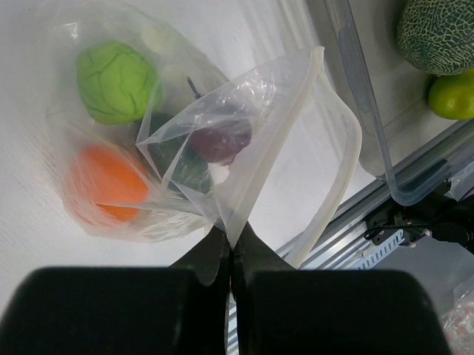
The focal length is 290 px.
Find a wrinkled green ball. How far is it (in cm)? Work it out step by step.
Position in the image: (117, 79)
Endpoints: (103, 43), (131, 121)
Apparent size = √((131 - 103)² + (121 - 43)²) = 83 px
Actual size ≈ 7.6 cm
Distance = focal length · actual size / apparent size = 290 · 7.6 / 83 = 26.6 cm
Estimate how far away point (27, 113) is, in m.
0.263
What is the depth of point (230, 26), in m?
0.310
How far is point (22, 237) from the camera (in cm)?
29.4
